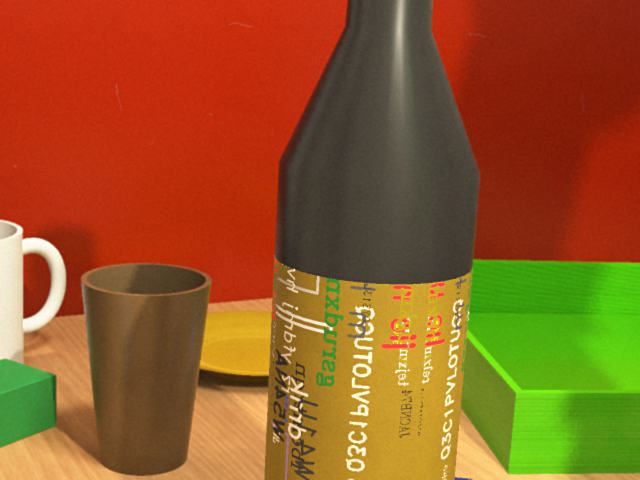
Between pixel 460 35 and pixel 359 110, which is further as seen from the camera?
pixel 460 35

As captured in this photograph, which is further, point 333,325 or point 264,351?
point 264,351

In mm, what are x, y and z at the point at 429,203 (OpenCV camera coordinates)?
(38, -13, 372)

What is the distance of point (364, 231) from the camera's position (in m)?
0.371

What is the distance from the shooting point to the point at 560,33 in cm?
98.8

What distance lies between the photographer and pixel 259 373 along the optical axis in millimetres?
680

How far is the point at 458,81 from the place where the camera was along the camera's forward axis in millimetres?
947

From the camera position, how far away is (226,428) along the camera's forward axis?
2.050ft

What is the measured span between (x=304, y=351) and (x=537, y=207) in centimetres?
67.0

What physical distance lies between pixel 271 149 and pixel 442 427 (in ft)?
1.659

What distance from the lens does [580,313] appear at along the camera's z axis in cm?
89.7

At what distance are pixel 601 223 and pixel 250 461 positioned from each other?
593 millimetres

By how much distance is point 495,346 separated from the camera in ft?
2.615

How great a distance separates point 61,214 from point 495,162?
40.3cm

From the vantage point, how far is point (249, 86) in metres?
0.855

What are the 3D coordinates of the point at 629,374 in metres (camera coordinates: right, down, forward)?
(0.217, 0.094, 0.750)
